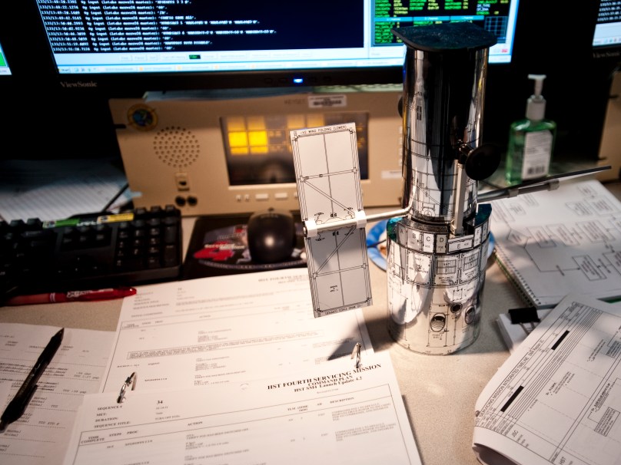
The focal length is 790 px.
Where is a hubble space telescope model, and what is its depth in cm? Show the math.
Pixel: (427, 201)
Edges: (392, 335), (446, 24)
Span in pixels = sqrt((446 - 392)**2 + (335 - 24)**2) = 316 px
True span ~ 25.9 cm
Distance from the camera = focal length * true span / span in pixels = 790 * 25.9 / 316 = 64.8 cm
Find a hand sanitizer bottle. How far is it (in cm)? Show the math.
Pixel: (530, 140)
Edges: (521, 183), (544, 74)
Span in pixels = sqrt((544 - 521)**2 + (183 - 74)**2) = 111 px
True span ~ 12.9 cm
Distance from the camera = focal length * true span / span in pixels = 790 * 12.9 / 111 = 91.8 cm
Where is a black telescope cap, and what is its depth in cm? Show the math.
Pixel: (446, 37)
Edges: (391, 31), (496, 37)
Span in pixels = sqrt((496 - 391)**2 + (37 - 31)**2) = 105 px
True span ~ 8.1 cm
Distance from the camera = focal length * true span / span in pixels = 790 * 8.1 / 105 = 60.9 cm
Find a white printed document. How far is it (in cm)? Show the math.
Pixel: (229, 331)
Edges: (116, 338), (363, 322)
Span in pixels = sqrt((363 - 116)**2 + (338 - 322)**2) = 248 px
True span ~ 22.8 cm
Distance from the camera = focal length * true span / span in pixels = 790 * 22.8 / 248 = 72.6 cm
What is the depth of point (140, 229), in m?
0.824
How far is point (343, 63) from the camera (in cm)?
83.4
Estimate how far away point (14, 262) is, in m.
0.778
